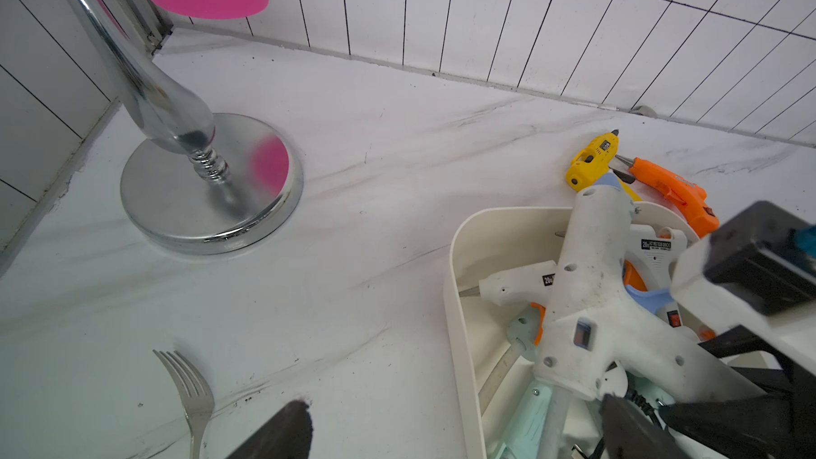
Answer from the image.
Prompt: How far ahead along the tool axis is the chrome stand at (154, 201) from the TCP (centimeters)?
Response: 18.9

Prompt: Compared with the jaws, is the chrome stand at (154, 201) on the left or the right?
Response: left

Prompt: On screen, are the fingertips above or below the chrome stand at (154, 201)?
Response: below

